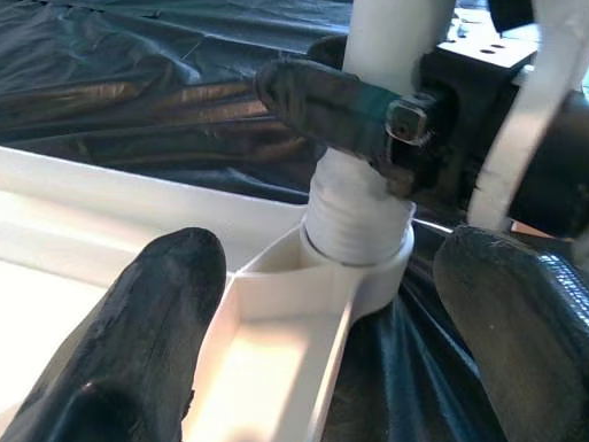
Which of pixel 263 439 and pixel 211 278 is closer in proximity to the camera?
pixel 211 278

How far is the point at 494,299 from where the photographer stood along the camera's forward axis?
0.079 metres

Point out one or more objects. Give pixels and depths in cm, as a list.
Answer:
- threaded socket (358, 247): 19.9 cm

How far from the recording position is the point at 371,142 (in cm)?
14.8

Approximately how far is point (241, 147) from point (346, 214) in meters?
0.177

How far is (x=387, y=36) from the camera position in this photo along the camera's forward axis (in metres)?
0.149

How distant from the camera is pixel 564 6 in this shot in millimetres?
112

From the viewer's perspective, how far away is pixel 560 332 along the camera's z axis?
0.063 meters

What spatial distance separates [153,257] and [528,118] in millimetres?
106

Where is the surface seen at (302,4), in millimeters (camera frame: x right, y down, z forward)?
(11, -298, 631)

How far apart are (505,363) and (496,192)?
2.88 inches

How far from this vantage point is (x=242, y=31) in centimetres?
55.6

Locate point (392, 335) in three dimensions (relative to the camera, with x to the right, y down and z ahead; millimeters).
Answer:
(46, 54, 215)

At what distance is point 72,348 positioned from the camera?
0.064m

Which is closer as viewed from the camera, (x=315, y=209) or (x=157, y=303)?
(x=157, y=303)

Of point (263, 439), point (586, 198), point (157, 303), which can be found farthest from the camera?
point (263, 439)

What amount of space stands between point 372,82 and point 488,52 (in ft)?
0.122

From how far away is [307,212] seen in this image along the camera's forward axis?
0.218 m
